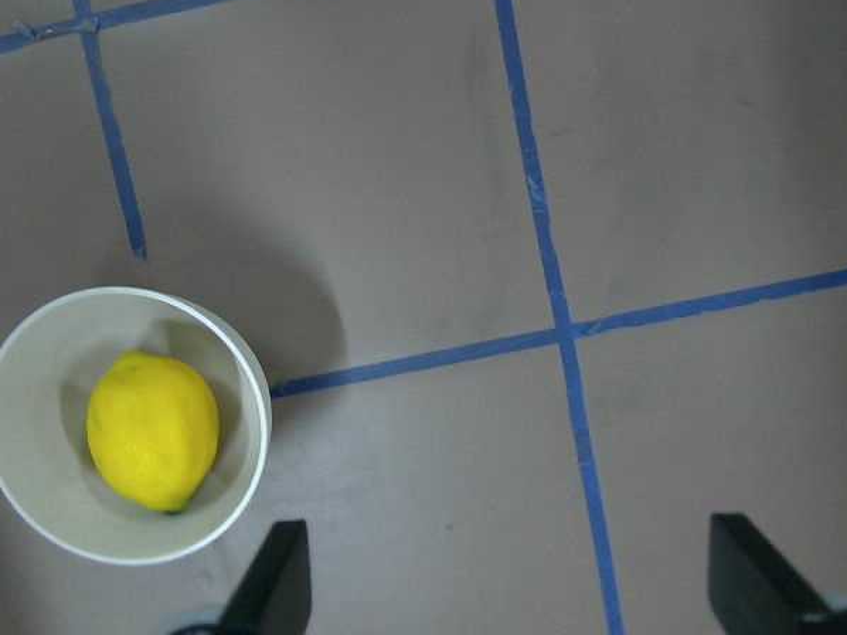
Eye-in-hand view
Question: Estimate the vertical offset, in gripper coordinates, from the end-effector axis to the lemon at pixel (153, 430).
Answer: 0.037m down

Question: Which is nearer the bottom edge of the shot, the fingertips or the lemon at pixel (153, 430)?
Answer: the fingertips

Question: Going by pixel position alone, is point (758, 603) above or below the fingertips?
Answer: below

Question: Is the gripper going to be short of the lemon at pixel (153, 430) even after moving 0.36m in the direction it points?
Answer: no

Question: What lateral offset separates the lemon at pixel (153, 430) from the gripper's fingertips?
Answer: 0.177m left

